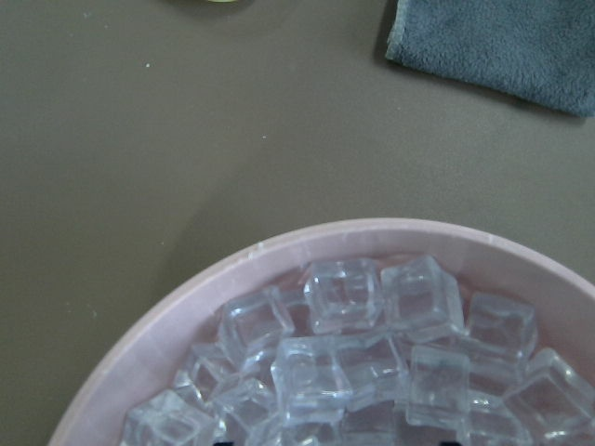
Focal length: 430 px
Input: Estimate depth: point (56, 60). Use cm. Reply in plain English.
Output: The depth of point (56, 60) is 23.3 centimeters.
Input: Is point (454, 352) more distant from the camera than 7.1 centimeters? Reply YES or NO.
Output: YES
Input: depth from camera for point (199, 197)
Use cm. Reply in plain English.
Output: In this image, the depth of point (199, 197) is roughly 22.5 centimeters.
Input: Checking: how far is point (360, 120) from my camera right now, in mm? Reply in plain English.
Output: From where the picture was taken, point (360, 120) is about 236 millimeters away.
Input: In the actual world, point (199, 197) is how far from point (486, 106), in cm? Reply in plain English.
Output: Measured in 3D, the distance from point (199, 197) to point (486, 106) is 16.7 centimeters.
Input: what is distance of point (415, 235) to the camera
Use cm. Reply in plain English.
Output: From the lens, point (415, 235) is about 13.0 centimeters away.
